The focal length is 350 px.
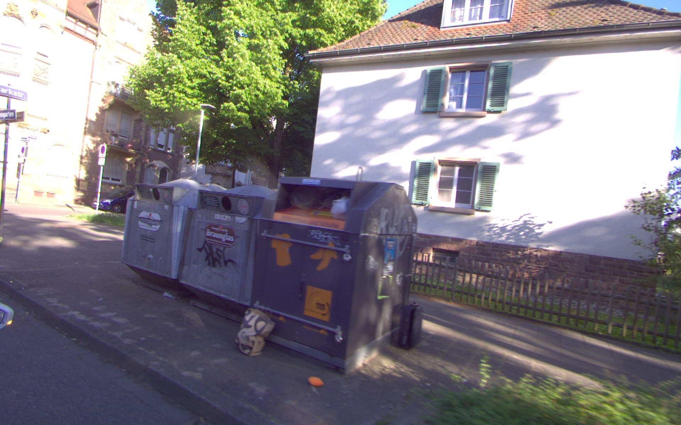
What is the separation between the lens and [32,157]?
2268 cm

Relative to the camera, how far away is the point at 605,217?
9000 millimetres

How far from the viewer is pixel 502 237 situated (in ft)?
32.6

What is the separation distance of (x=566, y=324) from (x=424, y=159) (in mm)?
6021

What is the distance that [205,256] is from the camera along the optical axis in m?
4.34

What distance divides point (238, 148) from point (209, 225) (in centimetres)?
1325

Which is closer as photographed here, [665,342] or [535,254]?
[665,342]

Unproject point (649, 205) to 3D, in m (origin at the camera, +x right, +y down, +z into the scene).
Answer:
(7.01, -0.37, 7.98)

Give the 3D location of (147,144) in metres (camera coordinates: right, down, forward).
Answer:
(-16.58, -6.40, 29.85)

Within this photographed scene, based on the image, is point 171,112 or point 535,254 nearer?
point 535,254

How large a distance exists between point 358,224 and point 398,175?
8.38m

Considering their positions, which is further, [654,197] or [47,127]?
[47,127]

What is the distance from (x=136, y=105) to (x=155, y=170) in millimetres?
14647

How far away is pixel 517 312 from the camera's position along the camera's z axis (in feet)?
22.8

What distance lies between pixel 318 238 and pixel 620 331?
6.10 m

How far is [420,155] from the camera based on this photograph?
10.9 metres

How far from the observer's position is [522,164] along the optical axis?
983 cm

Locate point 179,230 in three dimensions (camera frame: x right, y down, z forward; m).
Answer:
(-2.18, 0.10, 4.70)

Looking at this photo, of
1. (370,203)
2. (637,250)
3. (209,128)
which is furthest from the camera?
(209,128)

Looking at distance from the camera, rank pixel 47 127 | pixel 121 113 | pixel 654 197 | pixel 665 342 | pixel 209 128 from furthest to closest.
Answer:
pixel 121 113 > pixel 47 127 > pixel 209 128 > pixel 654 197 > pixel 665 342

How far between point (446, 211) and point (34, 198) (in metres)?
26.5

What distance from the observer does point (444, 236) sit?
34.5 feet

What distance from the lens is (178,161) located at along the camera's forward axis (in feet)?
108
